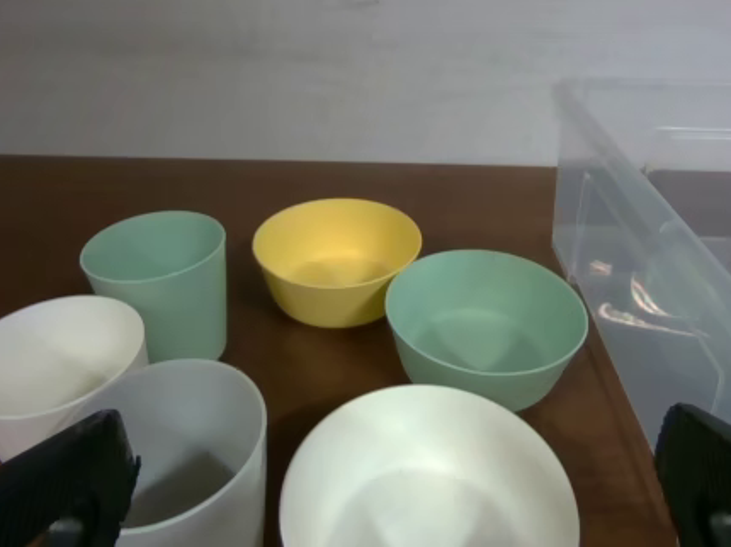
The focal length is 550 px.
fingertip centering move for the white bowl at (424, 471) (mm): 12 right / 151 down
depth to the container at (488, 318) (mm): 388
range to the yellow bowl at (337, 243) from gripper tips (mm): 357
the white bowl at (424, 471) along-axis offset from fingertips (mm): 126
